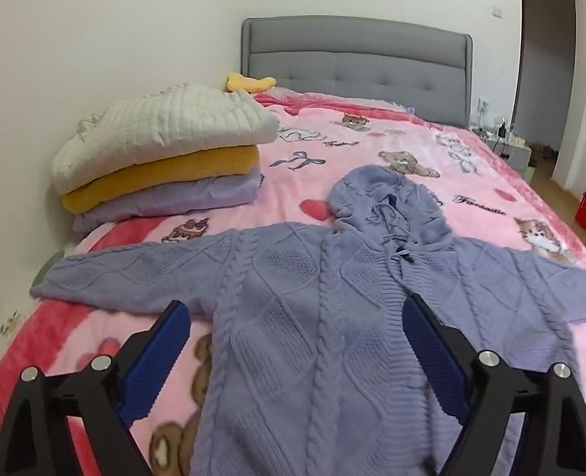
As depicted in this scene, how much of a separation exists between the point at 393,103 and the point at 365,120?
0.365 m

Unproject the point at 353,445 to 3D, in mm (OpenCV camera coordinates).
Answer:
(60, 214, 237)

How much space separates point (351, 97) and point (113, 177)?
1.522m

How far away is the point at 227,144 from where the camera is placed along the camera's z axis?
1.873 ft

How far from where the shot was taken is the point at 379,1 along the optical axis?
140.0cm

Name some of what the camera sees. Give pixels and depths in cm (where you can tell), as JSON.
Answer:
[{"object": "lavender hooded cable-knit cardigan", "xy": [302, 314]}, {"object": "grey headboard", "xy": [356, 61], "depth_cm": 155.8}]

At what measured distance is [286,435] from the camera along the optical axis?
0.244 m

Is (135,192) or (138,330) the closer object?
(138,330)

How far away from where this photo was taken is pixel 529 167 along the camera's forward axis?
1643mm

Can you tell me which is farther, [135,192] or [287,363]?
[135,192]

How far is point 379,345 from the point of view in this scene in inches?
13.19

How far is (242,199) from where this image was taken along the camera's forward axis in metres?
0.650

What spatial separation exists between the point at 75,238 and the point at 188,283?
484 millimetres

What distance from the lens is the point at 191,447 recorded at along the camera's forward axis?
0.794 feet

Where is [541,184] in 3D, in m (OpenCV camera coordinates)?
(2.303, -0.465, 1.918)

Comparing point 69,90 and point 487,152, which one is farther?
point 487,152

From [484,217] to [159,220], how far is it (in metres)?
0.783

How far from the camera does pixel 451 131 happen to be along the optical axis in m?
1.338
